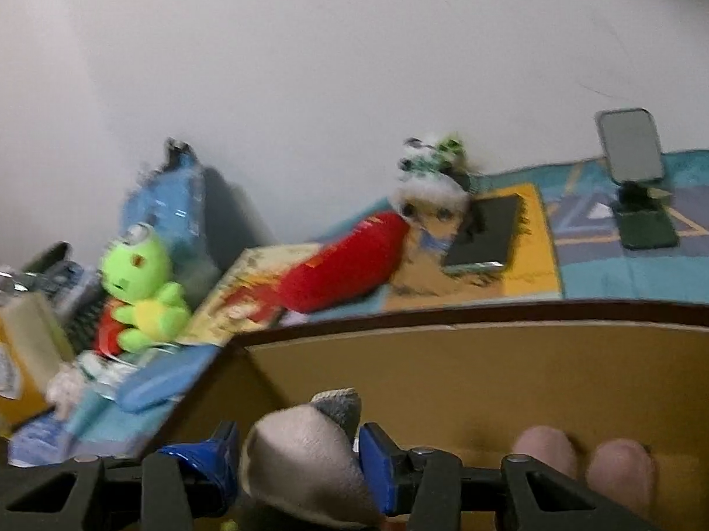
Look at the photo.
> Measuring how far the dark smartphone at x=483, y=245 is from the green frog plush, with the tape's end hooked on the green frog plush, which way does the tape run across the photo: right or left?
Right
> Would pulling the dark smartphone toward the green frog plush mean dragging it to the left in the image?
Yes
